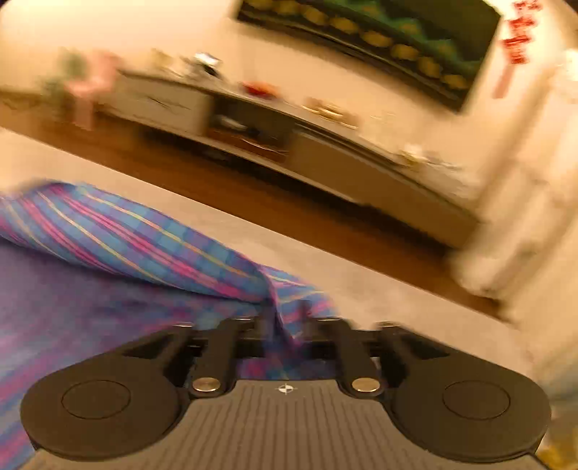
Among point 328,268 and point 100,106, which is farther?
point 100,106

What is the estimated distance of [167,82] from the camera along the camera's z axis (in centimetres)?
117.5

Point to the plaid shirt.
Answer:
(126, 235)

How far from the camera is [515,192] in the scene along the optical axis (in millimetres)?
1171

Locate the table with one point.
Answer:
(397, 289)

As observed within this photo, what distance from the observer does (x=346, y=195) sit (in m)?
1.404

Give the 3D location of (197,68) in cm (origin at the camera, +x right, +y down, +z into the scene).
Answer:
(-51.8, -100.5, 123.0)

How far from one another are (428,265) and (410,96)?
3.464 feet

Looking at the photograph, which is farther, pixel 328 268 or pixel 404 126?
pixel 404 126

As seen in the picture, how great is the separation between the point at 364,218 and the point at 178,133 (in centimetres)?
120.4

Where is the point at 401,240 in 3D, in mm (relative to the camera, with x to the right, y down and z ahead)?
(715, -36, 1625)

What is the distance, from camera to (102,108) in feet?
5.126

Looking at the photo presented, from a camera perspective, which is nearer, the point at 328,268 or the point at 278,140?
the point at 328,268

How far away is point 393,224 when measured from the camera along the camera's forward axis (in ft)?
5.170

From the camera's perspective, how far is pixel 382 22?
1.030 m

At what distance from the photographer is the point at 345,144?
4.235 ft

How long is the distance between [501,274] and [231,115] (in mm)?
1976

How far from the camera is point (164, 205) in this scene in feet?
1.212

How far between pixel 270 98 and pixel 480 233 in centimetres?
152.0
